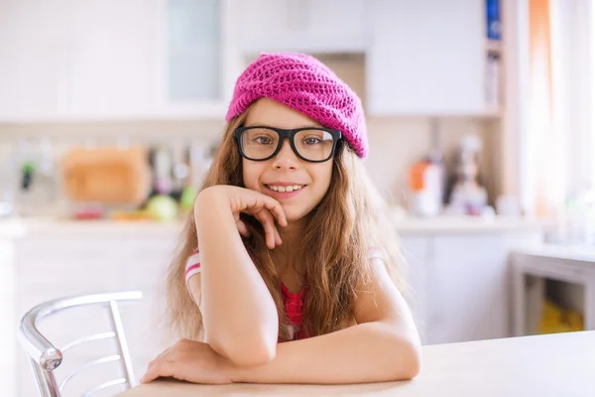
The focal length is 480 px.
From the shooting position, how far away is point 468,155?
246 centimetres

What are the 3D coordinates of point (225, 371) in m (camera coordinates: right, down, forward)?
(-0.09, 0.21, 0.58)

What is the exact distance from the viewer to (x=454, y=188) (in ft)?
8.14

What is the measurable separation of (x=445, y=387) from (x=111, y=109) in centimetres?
215

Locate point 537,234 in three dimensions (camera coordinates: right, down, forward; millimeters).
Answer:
(1020, 153, 2047)

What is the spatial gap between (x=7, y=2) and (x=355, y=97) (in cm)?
211

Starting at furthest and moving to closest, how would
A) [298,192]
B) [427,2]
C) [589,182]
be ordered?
[427,2]
[589,182]
[298,192]

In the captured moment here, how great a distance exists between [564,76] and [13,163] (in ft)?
8.76

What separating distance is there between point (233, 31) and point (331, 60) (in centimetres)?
54

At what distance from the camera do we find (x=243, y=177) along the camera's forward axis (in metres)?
0.96

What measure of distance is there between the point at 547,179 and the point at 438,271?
60 centimetres

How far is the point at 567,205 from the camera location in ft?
6.40

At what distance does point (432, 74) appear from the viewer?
7.51 ft

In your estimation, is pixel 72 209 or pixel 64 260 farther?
pixel 72 209

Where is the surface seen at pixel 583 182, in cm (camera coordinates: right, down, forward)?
(116, -7, 195)

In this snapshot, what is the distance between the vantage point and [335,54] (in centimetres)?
246

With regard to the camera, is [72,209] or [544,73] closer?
[544,73]

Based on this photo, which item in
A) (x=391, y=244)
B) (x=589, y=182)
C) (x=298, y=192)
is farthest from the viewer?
(x=589, y=182)

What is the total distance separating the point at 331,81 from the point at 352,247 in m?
0.32

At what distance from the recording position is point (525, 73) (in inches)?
86.4

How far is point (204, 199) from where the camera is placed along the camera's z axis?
0.78 m

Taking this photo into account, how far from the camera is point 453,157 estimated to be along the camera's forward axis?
2.55 meters

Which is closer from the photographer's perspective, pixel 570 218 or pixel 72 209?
pixel 570 218
